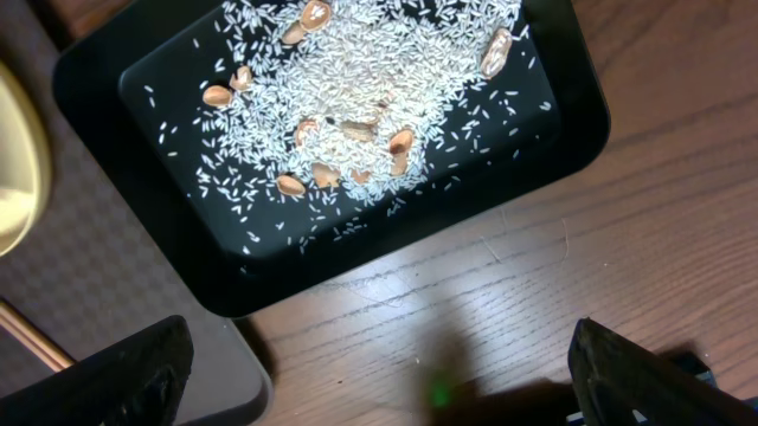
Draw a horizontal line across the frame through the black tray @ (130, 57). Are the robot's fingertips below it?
Yes.
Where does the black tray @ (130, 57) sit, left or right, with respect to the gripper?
Left.
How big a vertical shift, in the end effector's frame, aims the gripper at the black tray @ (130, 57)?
Up: 0.060 m.
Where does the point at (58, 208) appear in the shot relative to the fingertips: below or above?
Above.
